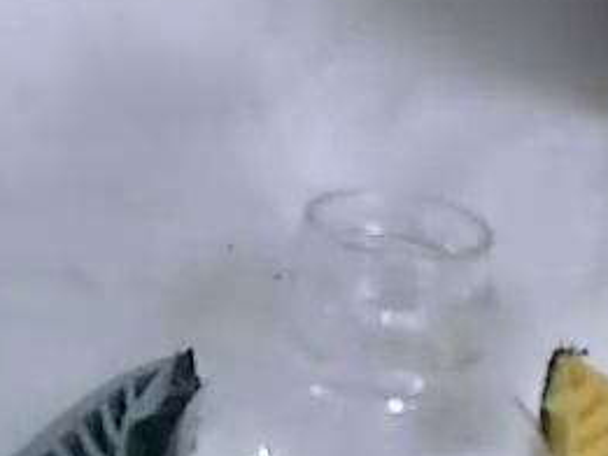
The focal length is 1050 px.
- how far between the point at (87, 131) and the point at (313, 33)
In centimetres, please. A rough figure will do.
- Straight line: 3 cm.
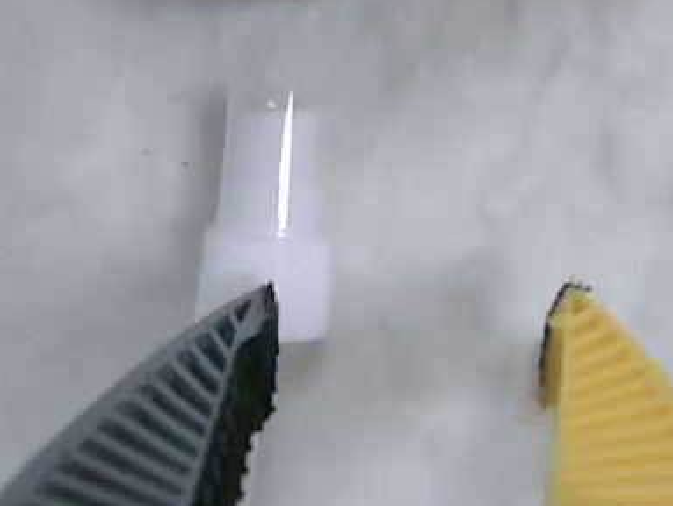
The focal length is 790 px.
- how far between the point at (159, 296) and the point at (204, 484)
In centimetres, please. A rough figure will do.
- Straight line: 8 cm.
